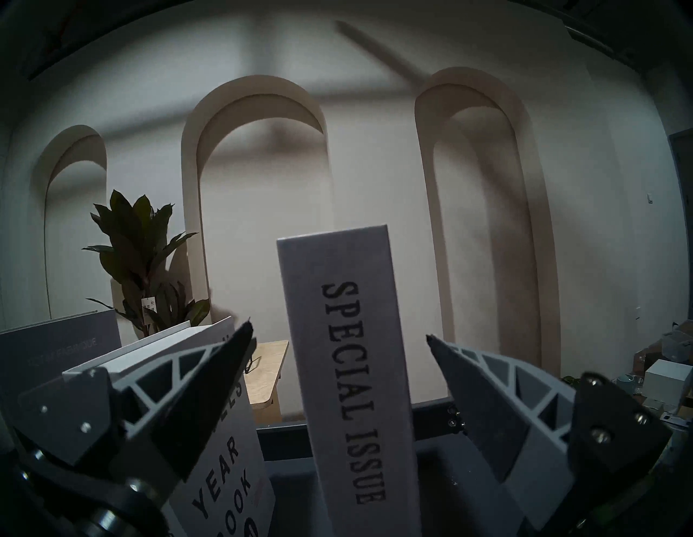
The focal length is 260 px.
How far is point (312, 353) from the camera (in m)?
0.093
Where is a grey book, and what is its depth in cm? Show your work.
Position in the image: (337, 277)
Endpoints: (301, 393), (407, 379)
Span in the image = √((407 − 301)² + (393 − 379)²) = 107 px
Physical span ≈ 3.9 cm
Distance from the camera = focal length × physical span ÷ span in the image = 260 × 3.9 ÷ 107 = 9.5 cm
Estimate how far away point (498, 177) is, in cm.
161.9
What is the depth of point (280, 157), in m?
1.528
